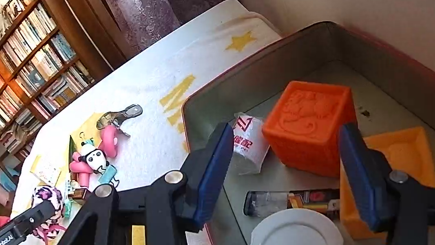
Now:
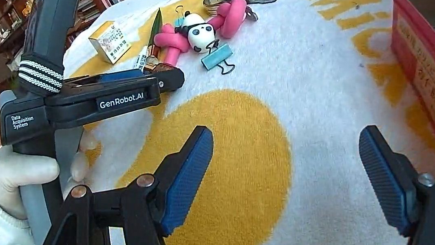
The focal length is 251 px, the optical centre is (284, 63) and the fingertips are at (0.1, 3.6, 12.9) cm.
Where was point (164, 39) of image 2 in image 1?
[74, 167]
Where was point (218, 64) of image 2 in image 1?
[110, 181]
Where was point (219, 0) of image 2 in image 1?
[105, 122]
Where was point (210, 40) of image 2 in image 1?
[101, 163]
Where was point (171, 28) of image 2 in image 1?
[77, 157]
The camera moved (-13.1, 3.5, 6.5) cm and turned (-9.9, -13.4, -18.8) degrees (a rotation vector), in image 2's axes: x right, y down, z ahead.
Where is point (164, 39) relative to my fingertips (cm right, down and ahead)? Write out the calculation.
In image 1: (74, 167)
Lens distortion: too large to triangulate
Depth by eye ≈ 27.3 cm
Right of the camera ≈ -14.2 cm
Down from the camera ≈ -2.8 cm
From the fingertips = (right, down, depth) - fingertips = (-14.2, -2.8, 27.3) - (0.1, 3.6, 12.9) = (-14.3, -6.4, 14.4) cm
Between the fingers? no
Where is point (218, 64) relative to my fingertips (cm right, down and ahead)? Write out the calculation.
In image 1: (110, 181)
Lens distortion: too large to triangulate
Depth by eye ≈ 25.5 cm
Right of the camera ≈ -6.9 cm
Down from the camera ≈ 0.1 cm
From the fingertips = (right, down, depth) - fingertips = (-6.9, 0.1, 25.5) - (0.1, 3.6, 12.9) = (-7.0, -3.5, 12.6) cm
Between the fingers? no
